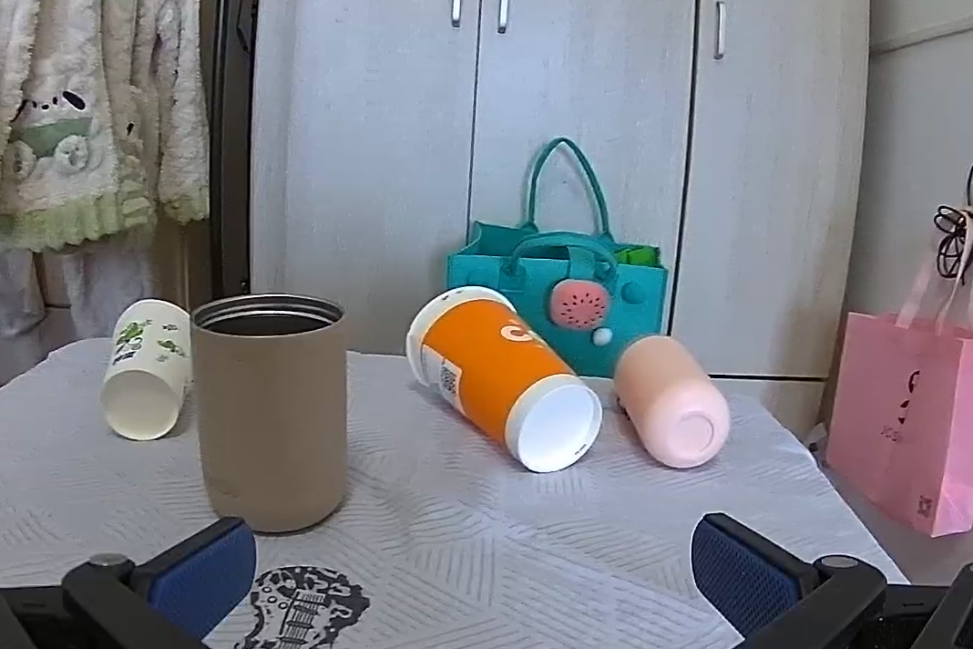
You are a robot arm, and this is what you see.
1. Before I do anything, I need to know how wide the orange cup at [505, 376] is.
6.8 centimetres
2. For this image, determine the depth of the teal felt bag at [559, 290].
84.3 centimetres
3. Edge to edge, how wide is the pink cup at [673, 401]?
5.6 centimetres
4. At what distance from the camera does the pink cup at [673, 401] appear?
39.0 centimetres
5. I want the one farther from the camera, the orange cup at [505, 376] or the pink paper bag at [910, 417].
The pink paper bag
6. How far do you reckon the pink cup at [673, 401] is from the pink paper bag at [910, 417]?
61.3 centimetres
